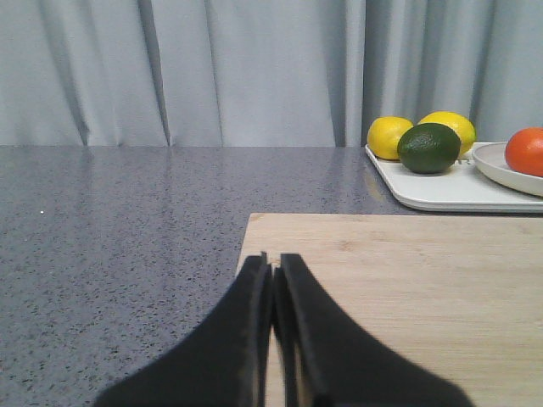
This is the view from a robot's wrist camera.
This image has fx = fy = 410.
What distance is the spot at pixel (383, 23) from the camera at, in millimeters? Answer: 662 millimeters
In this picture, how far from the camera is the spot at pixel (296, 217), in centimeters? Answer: 37.4 centimeters
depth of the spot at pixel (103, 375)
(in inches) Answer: 8.7 inches
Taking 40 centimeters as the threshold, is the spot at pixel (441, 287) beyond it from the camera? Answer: no
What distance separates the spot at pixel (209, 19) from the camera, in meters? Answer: 0.633 meters
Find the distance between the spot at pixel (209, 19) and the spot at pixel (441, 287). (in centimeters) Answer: 52.3 centimeters
